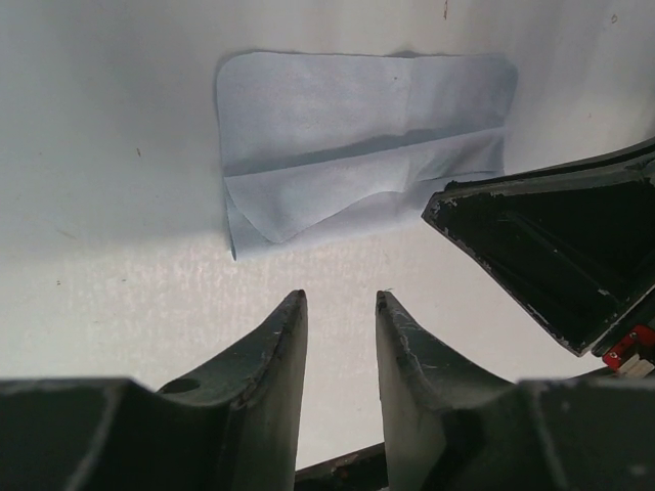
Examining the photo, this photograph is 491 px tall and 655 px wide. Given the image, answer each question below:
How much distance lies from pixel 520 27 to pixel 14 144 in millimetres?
197

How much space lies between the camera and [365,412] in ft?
0.82

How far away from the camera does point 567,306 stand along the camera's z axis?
155 mm

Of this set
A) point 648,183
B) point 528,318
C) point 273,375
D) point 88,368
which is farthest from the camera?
point 528,318

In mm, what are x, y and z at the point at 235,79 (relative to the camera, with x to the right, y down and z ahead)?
(-31, -56, 148)

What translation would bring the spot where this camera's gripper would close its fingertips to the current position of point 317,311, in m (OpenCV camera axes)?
(-0.009, 0.012, 0.055)

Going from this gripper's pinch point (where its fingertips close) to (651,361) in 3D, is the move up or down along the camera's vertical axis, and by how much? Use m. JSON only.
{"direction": "down", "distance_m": 0.018}

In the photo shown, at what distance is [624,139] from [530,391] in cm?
28.3

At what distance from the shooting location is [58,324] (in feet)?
0.51

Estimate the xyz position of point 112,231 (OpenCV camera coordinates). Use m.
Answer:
(-0.073, -0.005, 0.152)

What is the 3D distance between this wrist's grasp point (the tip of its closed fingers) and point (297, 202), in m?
0.05

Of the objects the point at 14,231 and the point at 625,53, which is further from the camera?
the point at 625,53

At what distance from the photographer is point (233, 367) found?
0.272 feet

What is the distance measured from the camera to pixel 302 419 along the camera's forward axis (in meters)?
0.23

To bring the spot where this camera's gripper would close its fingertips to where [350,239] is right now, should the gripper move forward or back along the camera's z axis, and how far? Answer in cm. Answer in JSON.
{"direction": "forward", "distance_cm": 4.7}

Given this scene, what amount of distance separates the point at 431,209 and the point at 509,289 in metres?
0.05

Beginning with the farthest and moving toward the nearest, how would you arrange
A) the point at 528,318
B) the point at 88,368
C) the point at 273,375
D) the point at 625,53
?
1. the point at 528,318
2. the point at 625,53
3. the point at 88,368
4. the point at 273,375

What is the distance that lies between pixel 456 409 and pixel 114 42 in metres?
0.14

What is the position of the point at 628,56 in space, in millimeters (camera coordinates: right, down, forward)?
(160, -100, 226)

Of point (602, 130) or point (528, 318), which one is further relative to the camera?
point (528, 318)

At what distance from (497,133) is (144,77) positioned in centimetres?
15.5

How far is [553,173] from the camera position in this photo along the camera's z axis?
0.17m

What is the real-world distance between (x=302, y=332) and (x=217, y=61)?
3.60 inches

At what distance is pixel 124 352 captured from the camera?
0.562 ft

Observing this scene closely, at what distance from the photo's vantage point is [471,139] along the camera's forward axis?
0.661ft

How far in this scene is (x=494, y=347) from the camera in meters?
0.28

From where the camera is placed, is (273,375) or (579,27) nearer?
(273,375)
